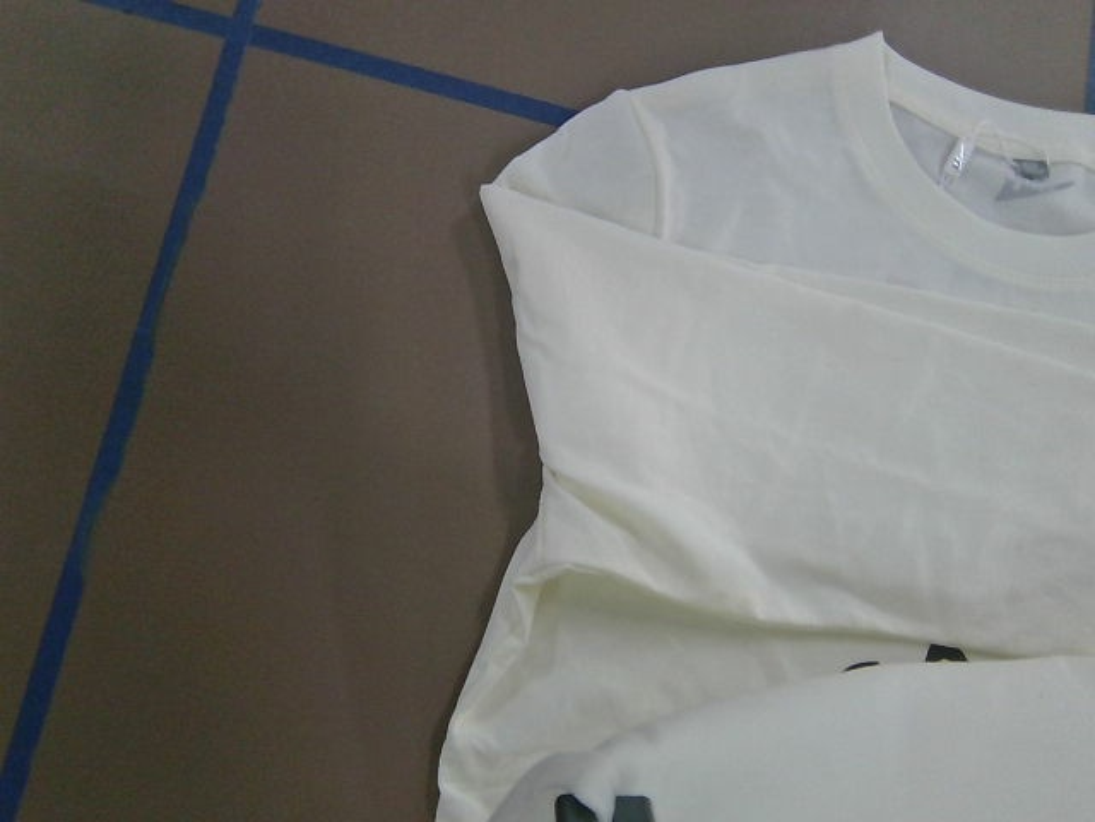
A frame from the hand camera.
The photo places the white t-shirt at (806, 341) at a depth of 13.7 inches.
